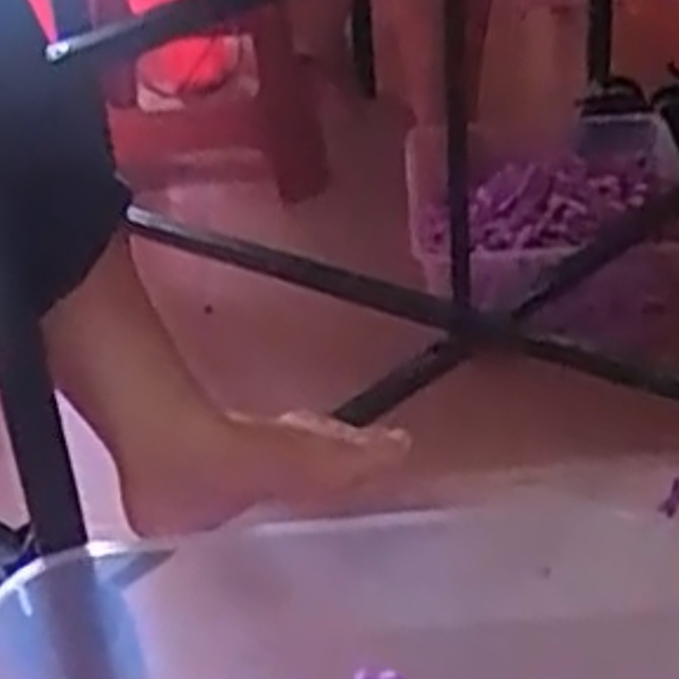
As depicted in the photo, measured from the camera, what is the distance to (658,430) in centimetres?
129.8

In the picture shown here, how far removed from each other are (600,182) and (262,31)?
0.608m

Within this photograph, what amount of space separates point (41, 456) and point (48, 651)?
13.5 centimetres

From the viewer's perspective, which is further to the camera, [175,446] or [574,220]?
[574,220]

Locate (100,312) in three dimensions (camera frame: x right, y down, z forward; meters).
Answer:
(-0.165, -0.019, 0.938)

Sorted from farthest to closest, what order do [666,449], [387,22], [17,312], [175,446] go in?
[387,22], [666,449], [175,446], [17,312]

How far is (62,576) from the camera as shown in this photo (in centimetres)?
92.7

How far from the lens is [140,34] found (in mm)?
1971

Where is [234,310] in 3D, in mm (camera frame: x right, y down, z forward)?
(-111, -31, 1441)

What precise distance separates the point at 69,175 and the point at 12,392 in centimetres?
14.4

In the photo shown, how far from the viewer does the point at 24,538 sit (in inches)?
47.15

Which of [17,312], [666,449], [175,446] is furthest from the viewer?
[666,449]

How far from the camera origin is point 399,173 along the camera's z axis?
5.671ft

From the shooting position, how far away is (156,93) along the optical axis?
1.985 meters

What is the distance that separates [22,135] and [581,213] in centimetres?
69.4

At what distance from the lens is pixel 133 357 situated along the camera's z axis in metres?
0.950

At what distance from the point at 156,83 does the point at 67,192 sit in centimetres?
115.6

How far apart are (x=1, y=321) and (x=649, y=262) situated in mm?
713

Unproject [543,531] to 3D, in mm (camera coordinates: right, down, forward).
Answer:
(165, 155, 1130)

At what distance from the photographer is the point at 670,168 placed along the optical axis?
1.464 m

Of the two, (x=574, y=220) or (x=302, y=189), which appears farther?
(x=302, y=189)

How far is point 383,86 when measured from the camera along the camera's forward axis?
1801mm

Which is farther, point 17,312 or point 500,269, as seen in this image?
point 500,269
